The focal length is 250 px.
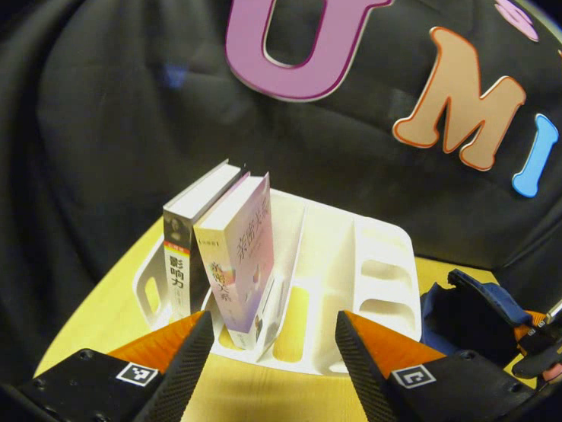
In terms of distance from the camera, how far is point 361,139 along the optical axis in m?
0.457

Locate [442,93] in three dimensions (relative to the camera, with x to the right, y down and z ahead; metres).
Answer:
(0.319, -0.265, 0.350)

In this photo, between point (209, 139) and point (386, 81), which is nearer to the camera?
point (386, 81)

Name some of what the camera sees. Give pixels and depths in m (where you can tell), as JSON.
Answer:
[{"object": "schoolbag", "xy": [468, 311]}, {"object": "dark-spined book", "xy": [181, 258], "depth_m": 0.207}, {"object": "white bookshelf", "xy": [324, 270], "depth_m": 0.433}]

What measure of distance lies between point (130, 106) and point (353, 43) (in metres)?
0.456

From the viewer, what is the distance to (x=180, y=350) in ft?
0.288

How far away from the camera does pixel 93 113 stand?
34.4 cm

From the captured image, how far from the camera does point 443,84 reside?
0.337 meters

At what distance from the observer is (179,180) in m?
0.559

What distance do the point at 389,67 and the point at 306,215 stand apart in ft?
1.159

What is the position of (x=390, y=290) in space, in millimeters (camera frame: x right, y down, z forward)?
(144, 118, 282)

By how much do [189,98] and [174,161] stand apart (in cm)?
17.5

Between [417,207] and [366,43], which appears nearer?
[366,43]

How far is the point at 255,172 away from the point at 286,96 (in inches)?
8.17

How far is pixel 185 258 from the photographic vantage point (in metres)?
0.206

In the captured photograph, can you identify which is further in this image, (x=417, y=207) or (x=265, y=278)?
(x=417, y=207)

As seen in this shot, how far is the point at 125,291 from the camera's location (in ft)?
1.024

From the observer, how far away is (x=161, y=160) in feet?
1.665
